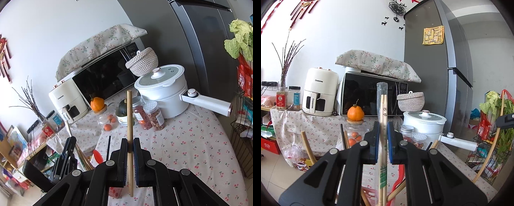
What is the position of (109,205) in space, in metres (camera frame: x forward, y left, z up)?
(0.242, 0.063, -0.331)

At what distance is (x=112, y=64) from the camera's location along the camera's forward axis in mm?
633

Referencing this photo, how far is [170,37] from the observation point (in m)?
0.536

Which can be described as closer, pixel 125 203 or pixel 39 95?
pixel 125 203

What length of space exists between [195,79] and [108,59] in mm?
525

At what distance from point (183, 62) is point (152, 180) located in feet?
2.212

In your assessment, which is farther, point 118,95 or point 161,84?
point 118,95

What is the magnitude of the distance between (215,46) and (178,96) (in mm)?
419

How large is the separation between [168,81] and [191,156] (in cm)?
26.2

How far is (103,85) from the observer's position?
66.6 centimetres

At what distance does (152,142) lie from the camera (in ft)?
1.327

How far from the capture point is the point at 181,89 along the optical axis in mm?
389

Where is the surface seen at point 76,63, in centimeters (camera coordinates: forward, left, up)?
(54.4, 28.1, 22.6)

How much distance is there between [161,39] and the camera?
2.055ft

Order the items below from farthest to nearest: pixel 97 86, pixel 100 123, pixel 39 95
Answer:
pixel 39 95 → pixel 97 86 → pixel 100 123

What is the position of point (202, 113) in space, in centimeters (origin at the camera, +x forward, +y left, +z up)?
(38.0, -31.9, -3.6)

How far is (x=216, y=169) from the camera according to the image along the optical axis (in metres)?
0.185

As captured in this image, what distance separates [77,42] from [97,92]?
54.9 centimetres

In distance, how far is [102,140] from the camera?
56.1 cm

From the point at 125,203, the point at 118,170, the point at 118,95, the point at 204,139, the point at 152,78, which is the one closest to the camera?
the point at 118,170

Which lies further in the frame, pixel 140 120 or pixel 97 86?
pixel 97 86

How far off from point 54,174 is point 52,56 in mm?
973

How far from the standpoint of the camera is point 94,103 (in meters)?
0.558
